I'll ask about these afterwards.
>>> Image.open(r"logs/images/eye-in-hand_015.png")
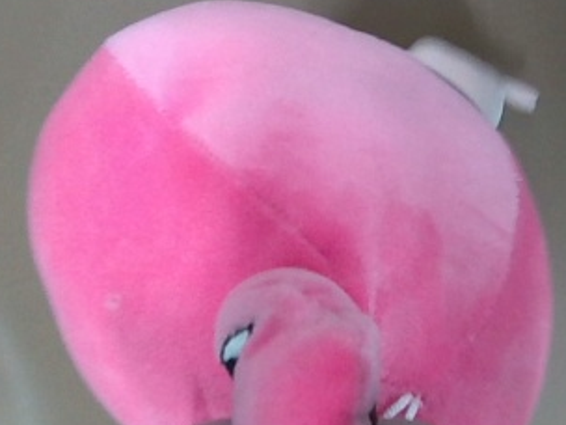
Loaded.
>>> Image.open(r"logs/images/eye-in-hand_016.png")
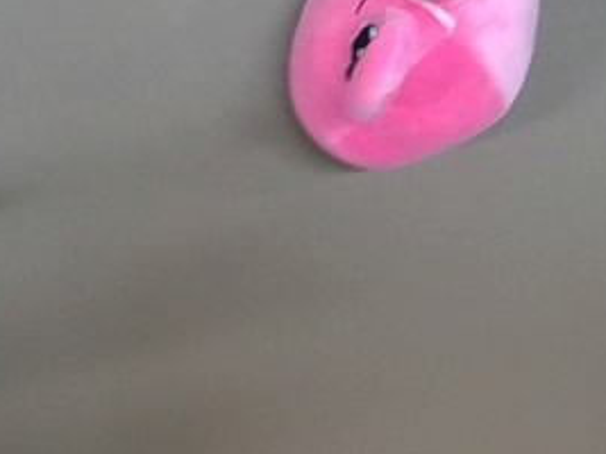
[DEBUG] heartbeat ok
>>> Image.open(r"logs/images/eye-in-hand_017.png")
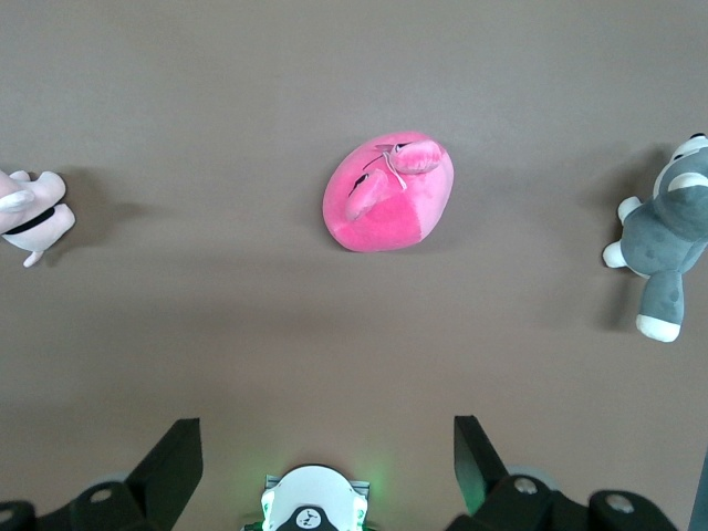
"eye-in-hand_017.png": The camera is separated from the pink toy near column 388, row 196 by 51.1 cm.
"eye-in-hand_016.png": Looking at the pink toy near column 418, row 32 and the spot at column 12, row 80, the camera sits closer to the pink toy near column 418, row 32.
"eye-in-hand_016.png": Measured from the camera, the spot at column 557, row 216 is 70.2 cm away.
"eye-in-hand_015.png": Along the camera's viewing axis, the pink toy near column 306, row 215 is 16.4 cm out.
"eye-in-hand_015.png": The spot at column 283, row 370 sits 11.9 cm from the camera.
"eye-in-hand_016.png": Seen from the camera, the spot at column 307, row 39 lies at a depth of 57.8 cm.
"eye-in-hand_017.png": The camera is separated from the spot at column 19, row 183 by 56.8 cm.
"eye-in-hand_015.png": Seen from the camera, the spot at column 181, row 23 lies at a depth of 17.4 cm.
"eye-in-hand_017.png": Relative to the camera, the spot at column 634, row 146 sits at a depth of 63.8 cm.
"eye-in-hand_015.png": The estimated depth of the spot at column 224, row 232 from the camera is 16.4 cm.
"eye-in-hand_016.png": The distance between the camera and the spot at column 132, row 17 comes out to 65.9 cm.
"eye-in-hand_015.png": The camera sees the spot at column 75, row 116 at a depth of 16.8 cm.
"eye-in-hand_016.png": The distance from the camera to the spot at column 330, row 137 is 59.5 cm.
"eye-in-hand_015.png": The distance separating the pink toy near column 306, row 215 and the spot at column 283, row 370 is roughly 5.2 cm.
